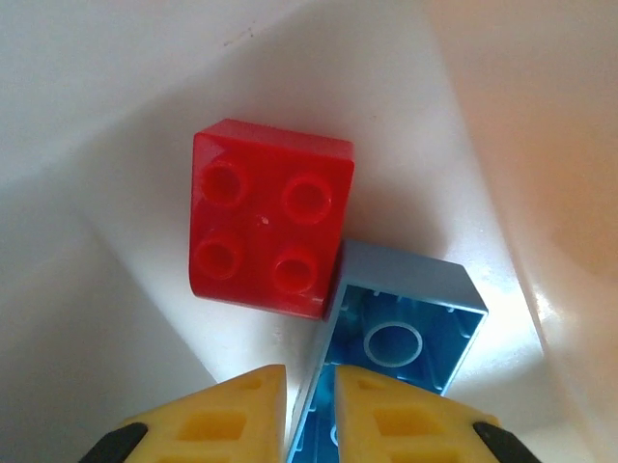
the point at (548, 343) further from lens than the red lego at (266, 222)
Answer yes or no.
yes

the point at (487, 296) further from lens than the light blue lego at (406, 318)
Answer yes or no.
yes

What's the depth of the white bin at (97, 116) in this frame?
Approximately 9.3 centimetres.

